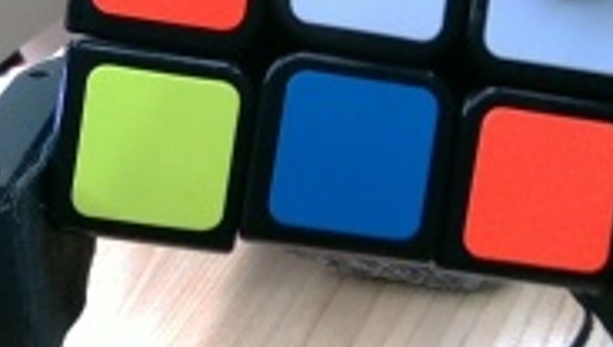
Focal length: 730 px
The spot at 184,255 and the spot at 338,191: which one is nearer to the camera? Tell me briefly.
It's the spot at 338,191.
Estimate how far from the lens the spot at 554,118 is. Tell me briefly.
Close to 8.0 cm.
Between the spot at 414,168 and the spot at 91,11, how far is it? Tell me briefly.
Roughly 3.9 cm.
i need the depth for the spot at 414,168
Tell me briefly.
The camera is 8.2 cm from the spot at 414,168.
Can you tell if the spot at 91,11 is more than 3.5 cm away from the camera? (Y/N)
Y
